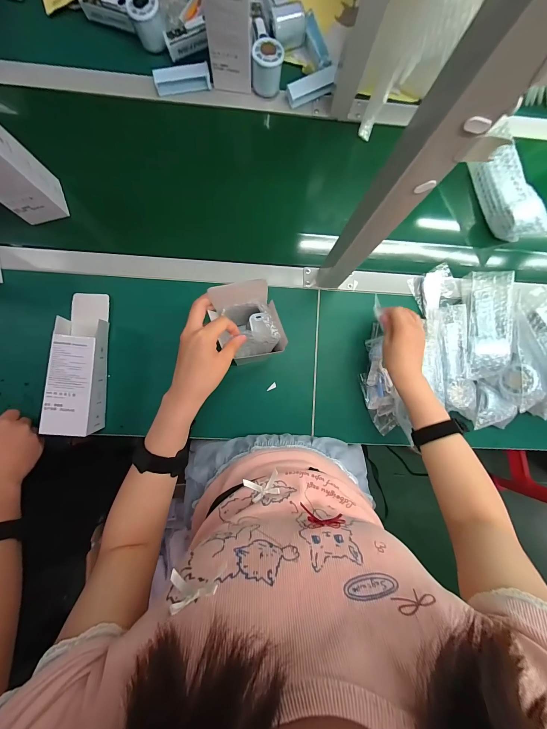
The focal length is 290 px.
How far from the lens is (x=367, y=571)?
0.223 m

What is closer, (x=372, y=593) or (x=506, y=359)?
(x=372, y=593)

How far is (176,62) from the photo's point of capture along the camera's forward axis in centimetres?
54.9

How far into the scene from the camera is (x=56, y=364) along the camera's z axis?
47.6 centimetres

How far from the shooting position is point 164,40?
0.527m

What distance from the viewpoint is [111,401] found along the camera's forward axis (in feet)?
1.795

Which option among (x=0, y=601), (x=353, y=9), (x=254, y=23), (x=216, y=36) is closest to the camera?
(x=0, y=601)

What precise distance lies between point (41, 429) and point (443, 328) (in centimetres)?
70.0

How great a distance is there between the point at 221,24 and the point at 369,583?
756 millimetres

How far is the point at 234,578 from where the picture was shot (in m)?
0.221

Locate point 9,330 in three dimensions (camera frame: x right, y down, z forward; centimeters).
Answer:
(-48.6, -6.2, 53.8)

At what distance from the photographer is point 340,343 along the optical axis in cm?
58.1

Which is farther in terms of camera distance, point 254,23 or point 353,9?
point 254,23

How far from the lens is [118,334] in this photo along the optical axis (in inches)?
21.67

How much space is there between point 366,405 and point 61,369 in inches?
21.21

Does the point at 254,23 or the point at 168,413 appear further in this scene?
the point at 254,23

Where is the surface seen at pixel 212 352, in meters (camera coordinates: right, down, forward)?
(-0.069, -0.013, 0.333)

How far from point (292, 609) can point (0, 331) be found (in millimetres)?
655

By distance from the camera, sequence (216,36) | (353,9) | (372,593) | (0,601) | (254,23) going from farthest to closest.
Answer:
(254,23)
(216,36)
(353,9)
(0,601)
(372,593)

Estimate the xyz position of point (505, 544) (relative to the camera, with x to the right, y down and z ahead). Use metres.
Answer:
(0.241, 0.188, 0.304)

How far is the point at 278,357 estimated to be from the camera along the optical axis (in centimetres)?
56.5

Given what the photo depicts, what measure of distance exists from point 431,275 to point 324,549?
1.780 ft

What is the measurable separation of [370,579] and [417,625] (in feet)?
0.123
